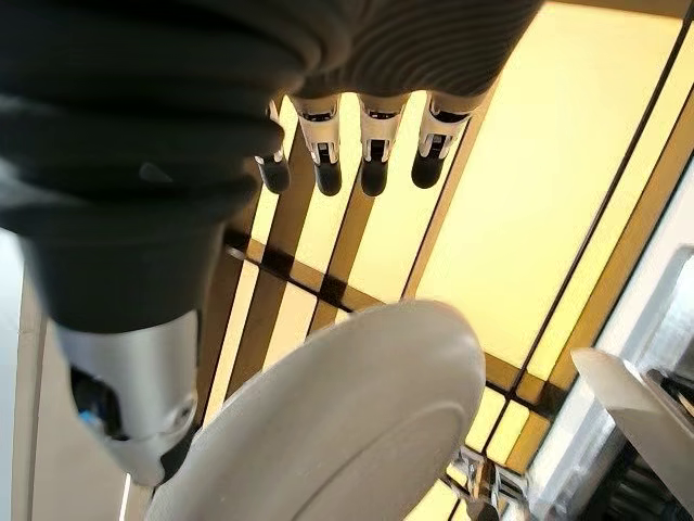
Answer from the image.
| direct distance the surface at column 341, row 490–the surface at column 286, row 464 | 4.2 cm |
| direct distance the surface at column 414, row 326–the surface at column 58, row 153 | 14.8 cm |
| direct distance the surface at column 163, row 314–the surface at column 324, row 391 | 8.9 cm |
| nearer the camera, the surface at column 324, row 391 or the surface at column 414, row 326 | the surface at column 324, row 391 |
